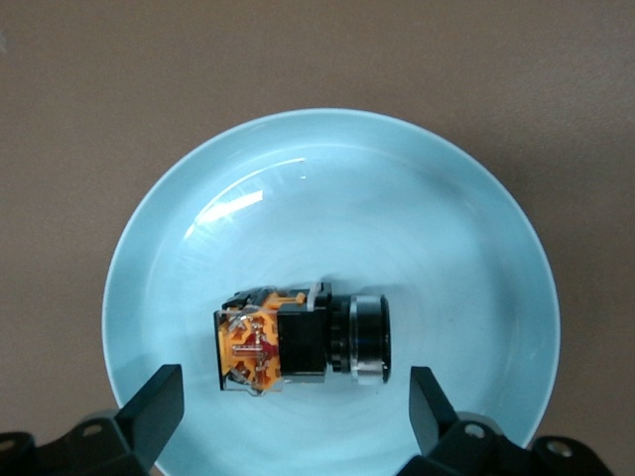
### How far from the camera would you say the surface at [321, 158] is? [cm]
15.7 cm, roughly.

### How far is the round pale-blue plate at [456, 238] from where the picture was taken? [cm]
I'd say 15.8 cm.

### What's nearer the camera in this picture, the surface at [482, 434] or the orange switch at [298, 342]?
The closer one is the surface at [482, 434].

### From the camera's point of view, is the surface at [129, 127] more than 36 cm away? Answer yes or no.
no

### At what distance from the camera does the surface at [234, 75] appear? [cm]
Maybe 16.2 cm.

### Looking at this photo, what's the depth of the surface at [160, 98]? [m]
0.165 m.

